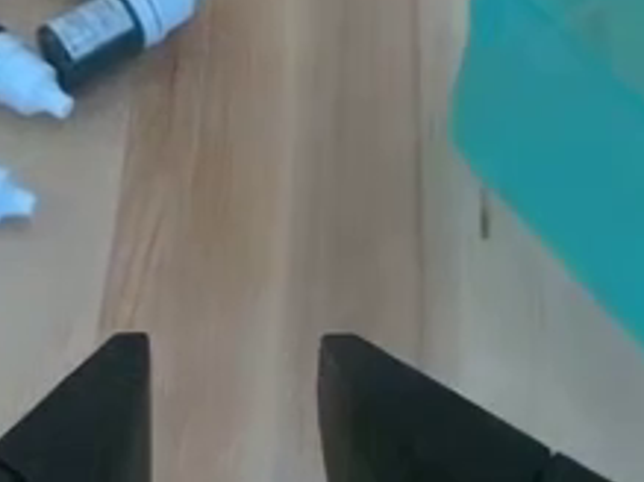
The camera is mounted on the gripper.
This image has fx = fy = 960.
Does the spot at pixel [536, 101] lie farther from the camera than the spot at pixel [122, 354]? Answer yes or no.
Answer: yes
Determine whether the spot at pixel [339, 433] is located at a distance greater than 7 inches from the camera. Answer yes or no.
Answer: no
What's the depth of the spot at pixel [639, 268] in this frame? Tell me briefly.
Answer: Approximately 9.1 inches.
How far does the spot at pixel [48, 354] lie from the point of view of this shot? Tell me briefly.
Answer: About 8.7 inches.
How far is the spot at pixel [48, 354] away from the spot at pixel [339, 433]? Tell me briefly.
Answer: Straight line: 5.4 inches.
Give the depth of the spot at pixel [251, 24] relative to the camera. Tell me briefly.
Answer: Close to 10.6 inches.
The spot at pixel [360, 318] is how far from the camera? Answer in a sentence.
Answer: The camera is 9.4 inches from the spot at pixel [360, 318].
